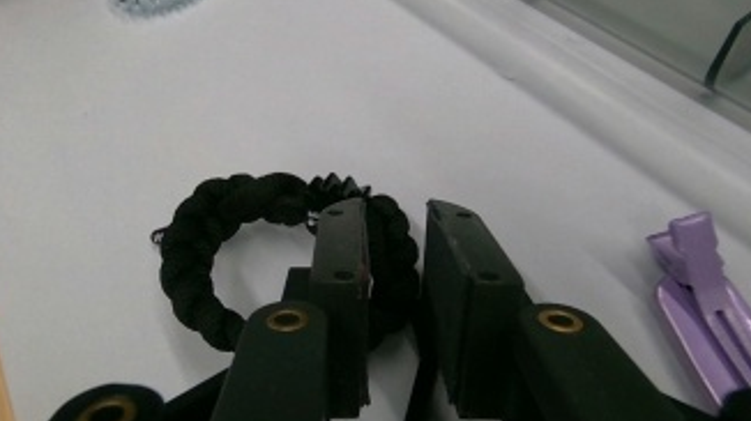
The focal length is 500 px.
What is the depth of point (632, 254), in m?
0.11
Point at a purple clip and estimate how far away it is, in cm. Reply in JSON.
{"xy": [740, 362], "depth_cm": 8.8}
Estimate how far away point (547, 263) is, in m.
0.11
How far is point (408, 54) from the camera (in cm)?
15.1
